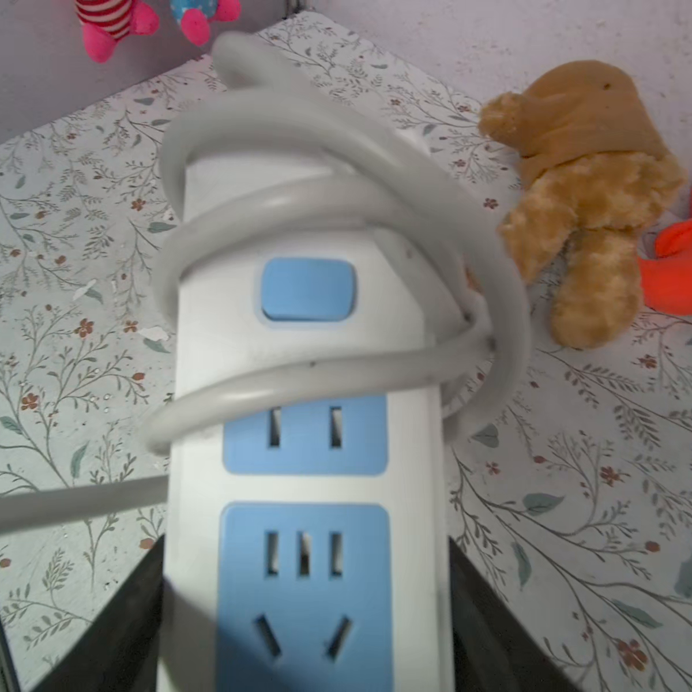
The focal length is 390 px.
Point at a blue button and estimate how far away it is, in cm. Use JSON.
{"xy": [307, 286], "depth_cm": 7.8}
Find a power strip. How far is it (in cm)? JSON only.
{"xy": [307, 553], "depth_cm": 7.2}
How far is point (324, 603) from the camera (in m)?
0.069
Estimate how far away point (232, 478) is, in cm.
7.4
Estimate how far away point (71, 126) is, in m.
0.554
